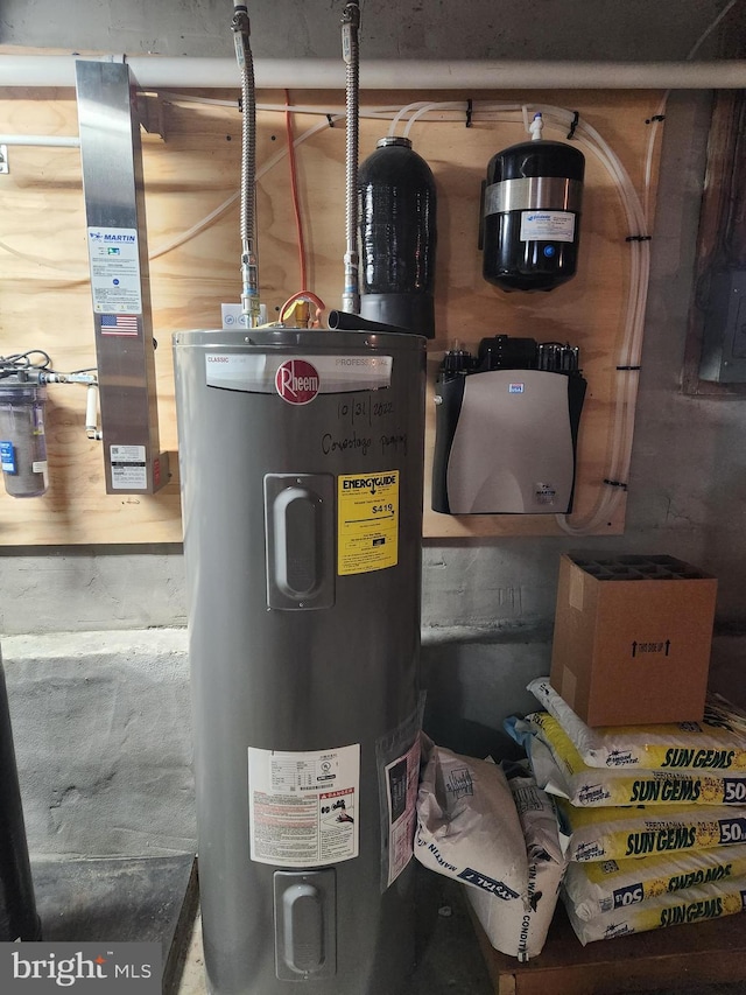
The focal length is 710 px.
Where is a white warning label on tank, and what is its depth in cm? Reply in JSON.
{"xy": [303, 806], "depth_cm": 134.0}
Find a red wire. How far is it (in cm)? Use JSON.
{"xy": [294, 186], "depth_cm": 166.5}
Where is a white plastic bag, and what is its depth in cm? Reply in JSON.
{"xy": [541, 878], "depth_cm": 149.9}
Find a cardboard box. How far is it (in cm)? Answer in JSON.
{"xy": [632, 638], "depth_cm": 158.2}
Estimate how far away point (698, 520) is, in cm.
193.1
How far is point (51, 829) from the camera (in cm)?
189.3
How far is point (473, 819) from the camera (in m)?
1.48
